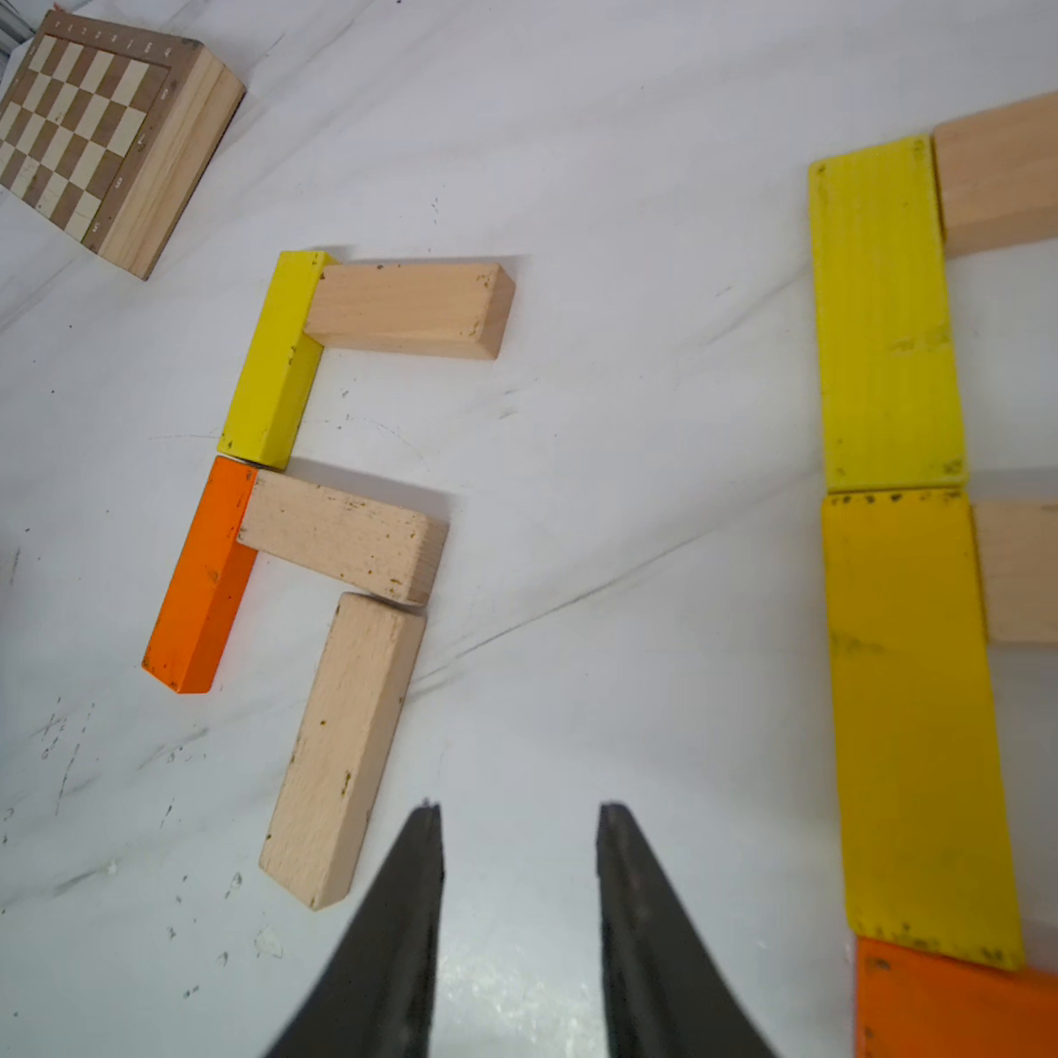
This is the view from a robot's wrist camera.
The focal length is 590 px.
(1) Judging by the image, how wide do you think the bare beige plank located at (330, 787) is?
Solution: 1.2 inches
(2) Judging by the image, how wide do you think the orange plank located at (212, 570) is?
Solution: 1.2 inches
